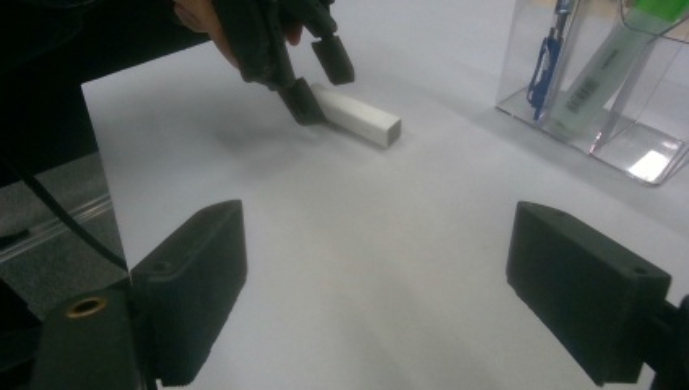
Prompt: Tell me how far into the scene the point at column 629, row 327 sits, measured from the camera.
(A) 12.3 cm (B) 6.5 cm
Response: (B) 6.5 cm

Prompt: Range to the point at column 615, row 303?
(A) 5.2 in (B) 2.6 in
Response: (B) 2.6 in

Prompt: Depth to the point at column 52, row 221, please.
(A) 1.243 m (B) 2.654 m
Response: (A) 1.243 m

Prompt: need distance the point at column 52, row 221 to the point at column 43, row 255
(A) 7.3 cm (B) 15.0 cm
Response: (B) 15.0 cm

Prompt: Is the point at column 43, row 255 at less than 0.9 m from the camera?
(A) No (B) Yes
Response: (A) No

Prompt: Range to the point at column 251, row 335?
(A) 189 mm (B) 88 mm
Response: (A) 189 mm

